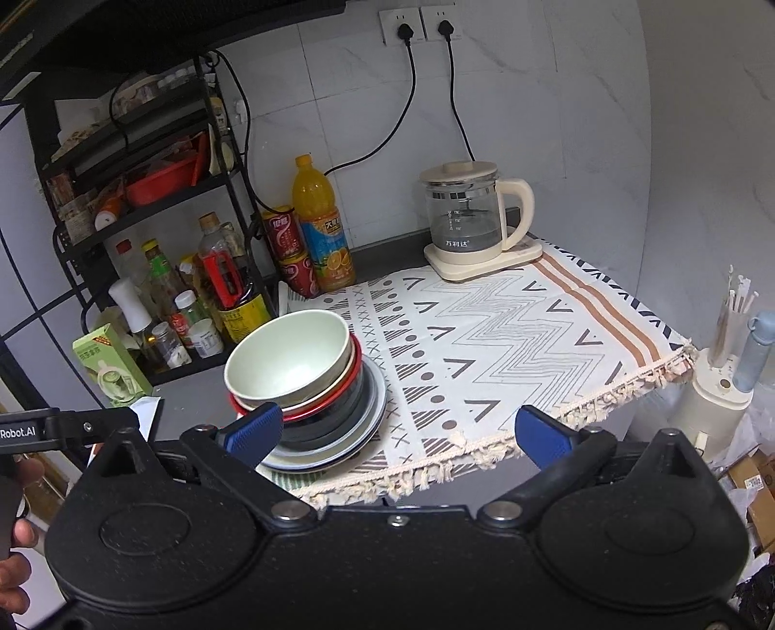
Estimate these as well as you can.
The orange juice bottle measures 78 mm across.
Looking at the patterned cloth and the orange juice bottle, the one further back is the orange juice bottle.
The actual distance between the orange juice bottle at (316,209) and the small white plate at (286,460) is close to 456 mm.
